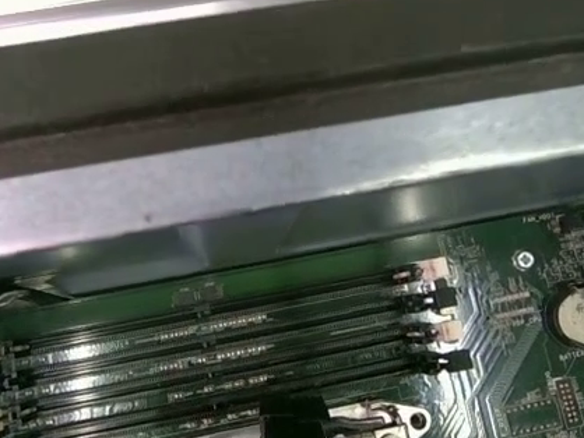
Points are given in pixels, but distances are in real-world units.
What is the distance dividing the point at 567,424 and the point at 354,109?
195 millimetres

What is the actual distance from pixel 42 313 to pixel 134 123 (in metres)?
0.159

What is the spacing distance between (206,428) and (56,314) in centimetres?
6.5

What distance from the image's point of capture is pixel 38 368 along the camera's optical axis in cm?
18.1

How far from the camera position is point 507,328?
0.673 feet

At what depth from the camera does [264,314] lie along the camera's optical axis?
0.638 feet

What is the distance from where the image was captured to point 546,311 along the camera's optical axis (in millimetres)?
207

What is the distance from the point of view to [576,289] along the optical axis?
203mm

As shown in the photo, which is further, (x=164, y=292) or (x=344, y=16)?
(x=164, y=292)

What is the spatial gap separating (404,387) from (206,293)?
0.077 m

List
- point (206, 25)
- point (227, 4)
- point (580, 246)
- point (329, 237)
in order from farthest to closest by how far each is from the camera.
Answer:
point (227, 4) → point (580, 246) → point (329, 237) → point (206, 25)

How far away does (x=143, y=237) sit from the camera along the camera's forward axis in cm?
4.9

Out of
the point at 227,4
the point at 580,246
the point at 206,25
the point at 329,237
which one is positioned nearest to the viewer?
the point at 206,25

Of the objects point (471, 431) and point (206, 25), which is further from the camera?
point (471, 431)

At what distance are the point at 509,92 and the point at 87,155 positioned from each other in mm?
40

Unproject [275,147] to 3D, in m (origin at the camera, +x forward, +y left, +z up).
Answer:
(0.050, 0.002, 0.006)

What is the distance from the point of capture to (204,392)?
18.8cm

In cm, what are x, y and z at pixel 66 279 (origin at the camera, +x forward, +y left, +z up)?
(17.1, 7.1, -1.9)

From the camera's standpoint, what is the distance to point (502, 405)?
20.0 cm

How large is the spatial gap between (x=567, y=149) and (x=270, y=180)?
2.8 cm

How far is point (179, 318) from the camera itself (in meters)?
0.191

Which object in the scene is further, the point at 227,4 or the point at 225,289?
the point at 227,4

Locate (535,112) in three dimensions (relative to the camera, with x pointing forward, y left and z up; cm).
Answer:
(5.3, -2.3, 1.0)
